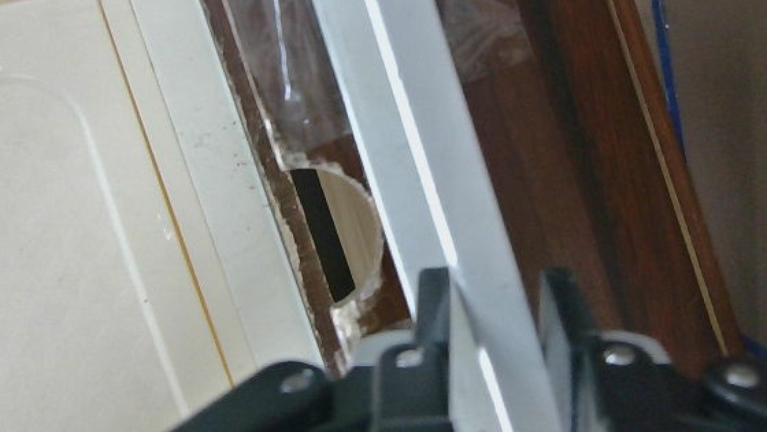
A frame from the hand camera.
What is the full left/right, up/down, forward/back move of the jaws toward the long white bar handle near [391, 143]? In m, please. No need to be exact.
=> Left: 0.03 metres, up: 0.03 metres, forward: 0.02 metres
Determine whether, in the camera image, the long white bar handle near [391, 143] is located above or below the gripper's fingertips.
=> Above
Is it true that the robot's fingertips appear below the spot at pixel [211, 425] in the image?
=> No
